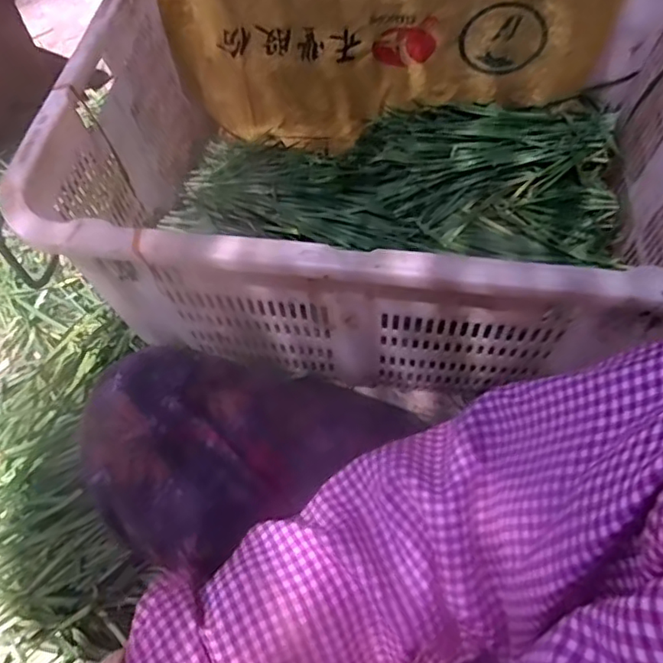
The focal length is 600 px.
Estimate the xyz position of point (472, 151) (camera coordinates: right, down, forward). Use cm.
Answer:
(20.0, -26.0, 83.5)

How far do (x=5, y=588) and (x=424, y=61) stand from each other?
0.781m

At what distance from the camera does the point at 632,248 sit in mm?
721

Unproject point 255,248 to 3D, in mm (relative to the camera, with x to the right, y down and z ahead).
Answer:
(-64, -72, 491)

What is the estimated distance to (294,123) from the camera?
0.938 m

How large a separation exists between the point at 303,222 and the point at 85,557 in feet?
1.586

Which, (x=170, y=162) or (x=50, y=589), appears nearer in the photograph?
(x=50, y=589)

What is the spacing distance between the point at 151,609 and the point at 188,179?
2.182 feet

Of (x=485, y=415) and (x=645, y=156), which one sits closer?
(x=485, y=415)

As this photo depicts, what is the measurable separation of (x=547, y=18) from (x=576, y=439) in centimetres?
64.8

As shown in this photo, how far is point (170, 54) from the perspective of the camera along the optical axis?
805 millimetres

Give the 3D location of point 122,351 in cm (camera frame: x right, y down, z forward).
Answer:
(-28.4, 2.3, 80.6)

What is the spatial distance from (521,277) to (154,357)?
0.282 meters

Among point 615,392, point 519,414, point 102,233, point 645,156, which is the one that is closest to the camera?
point 615,392

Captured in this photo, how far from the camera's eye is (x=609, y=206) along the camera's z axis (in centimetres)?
75.3

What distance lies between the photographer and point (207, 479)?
0.393 m

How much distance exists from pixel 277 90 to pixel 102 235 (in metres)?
0.491

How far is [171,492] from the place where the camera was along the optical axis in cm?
39.3

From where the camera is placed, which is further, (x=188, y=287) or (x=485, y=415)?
(x=188, y=287)

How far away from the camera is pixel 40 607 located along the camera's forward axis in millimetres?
570

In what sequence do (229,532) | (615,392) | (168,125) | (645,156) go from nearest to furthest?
(615,392) < (229,532) < (645,156) < (168,125)

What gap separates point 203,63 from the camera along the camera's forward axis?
2.743 feet

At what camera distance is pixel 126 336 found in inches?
32.38
